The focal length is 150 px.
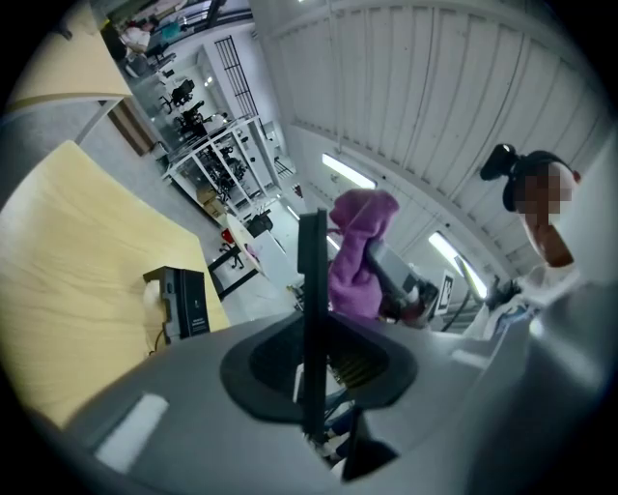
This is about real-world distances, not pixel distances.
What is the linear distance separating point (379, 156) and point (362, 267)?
228.2 centimetres

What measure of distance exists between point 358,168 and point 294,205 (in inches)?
121.22

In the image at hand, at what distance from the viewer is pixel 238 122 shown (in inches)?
84.55

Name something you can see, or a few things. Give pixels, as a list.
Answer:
- table [68,251]

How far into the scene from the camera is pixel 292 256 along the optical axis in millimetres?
4837

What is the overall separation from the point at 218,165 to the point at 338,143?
2174mm

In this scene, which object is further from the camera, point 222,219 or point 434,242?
point 222,219

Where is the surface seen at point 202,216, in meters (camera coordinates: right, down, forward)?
(-2.194, -0.511, 2.571)

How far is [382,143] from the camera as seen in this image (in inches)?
65.26

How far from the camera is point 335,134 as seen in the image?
2.226 metres

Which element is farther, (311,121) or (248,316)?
(311,121)

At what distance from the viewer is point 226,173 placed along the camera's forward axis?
2594 millimetres

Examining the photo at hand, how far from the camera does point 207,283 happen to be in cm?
45.6

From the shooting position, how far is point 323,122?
2233mm

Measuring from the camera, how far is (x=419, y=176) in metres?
1.514

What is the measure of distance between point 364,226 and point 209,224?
3.350 m

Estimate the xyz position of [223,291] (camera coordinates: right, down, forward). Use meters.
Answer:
(-1.057, 0.618, 1.588)

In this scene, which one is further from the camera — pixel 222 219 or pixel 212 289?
pixel 222 219
